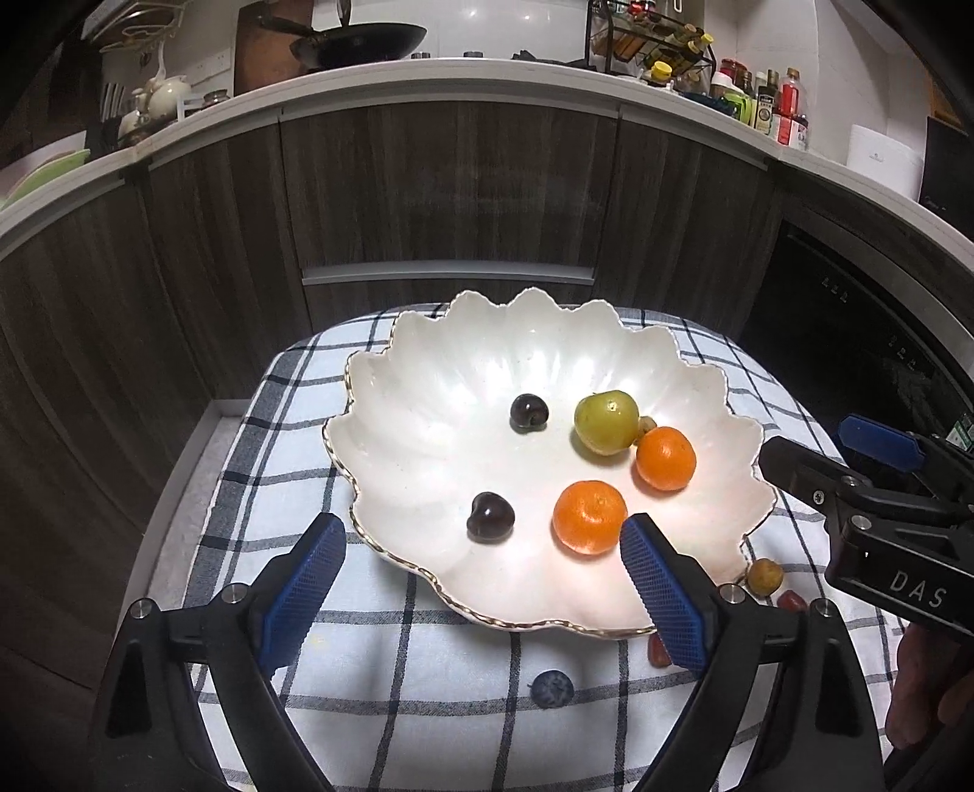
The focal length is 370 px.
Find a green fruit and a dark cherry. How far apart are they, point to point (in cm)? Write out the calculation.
Green fruit: pixel (607, 419), depth ≈ 25.0 cm
Dark cherry: pixel (492, 515), depth ≈ 20.7 cm
Gap in the image plane ≈ 9.8 cm
Depth gap = 25.0 - 20.7 = 4.3 cm
Distance = sqrt(gap in the image plane^2 + depth gap^2) = sqrt(9.8^2 + 4.3^2) = 10.7 cm
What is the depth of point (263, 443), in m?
0.26
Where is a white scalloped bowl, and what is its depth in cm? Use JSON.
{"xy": [424, 435], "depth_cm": 27.1}
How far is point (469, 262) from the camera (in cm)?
67.3
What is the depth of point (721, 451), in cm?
23.4
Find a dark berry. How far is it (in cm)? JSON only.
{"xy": [553, 688], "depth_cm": 14.8}
